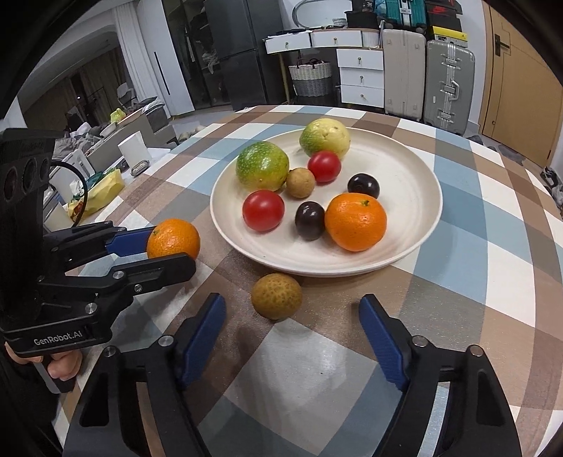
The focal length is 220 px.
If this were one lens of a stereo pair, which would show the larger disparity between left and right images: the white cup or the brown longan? the brown longan
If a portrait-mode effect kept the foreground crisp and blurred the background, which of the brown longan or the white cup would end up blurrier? the white cup
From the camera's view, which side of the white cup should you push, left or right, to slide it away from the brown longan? right
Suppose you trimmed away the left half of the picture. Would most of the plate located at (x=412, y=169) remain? yes
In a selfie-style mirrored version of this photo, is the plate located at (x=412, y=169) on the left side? yes
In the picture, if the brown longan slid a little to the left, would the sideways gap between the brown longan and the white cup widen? no
